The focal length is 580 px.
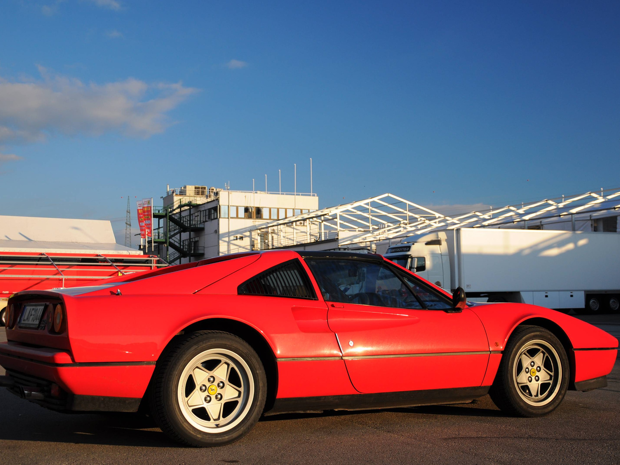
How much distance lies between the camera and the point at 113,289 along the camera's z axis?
3827 millimetres

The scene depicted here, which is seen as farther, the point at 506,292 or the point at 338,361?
the point at 506,292

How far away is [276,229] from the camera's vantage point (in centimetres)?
5122

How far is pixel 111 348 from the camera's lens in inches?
140

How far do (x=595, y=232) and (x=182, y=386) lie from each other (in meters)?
23.5

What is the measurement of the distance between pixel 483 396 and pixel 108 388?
3064 mm

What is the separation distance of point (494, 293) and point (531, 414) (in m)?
18.2

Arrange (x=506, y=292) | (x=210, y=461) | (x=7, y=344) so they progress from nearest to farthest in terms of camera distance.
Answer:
(x=210, y=461)
(x=7, y=344)
(x=506, y=292)

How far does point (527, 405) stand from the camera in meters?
4.66

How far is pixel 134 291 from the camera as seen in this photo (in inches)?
151

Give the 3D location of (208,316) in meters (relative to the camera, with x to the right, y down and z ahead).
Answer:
(-0.66, 0.55, 3.80)

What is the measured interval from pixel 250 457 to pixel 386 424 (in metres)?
1.32

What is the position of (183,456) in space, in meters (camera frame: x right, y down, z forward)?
(-0.76, 1.36, 3.56)

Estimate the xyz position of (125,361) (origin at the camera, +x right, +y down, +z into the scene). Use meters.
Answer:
(-1.12, 0.78, 3.57)

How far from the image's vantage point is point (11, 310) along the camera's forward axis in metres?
4.39

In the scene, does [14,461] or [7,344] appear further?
[7,344]

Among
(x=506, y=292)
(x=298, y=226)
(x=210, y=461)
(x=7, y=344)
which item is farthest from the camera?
(x=298, y=226)

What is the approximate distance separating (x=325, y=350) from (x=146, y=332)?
1196 mm

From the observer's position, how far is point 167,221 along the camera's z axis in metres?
61.5

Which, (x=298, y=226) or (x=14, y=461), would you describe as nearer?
(x=14, y=461)

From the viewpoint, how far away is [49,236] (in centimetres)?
3485

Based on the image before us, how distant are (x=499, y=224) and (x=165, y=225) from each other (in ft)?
135

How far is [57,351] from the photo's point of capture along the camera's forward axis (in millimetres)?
3562
